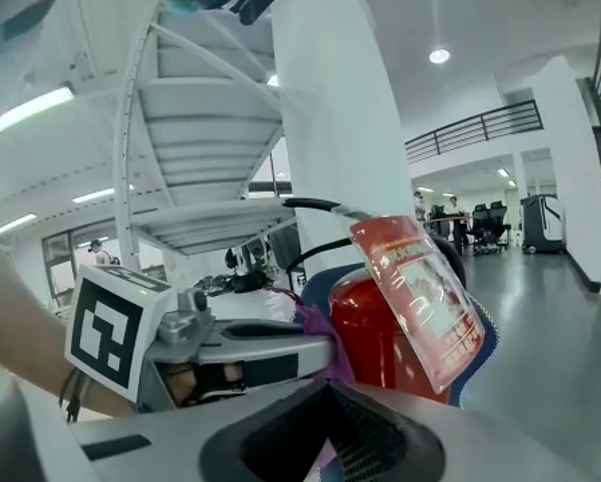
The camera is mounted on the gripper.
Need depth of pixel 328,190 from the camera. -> 44.1 centimetres
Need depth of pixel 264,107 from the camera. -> 75.0 centimetres
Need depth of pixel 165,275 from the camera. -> 436.6 centimetres
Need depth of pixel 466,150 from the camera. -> 385.2 centimetres
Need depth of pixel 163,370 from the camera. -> 9.6 centimetres
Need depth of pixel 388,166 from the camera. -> 46.4 centimetres
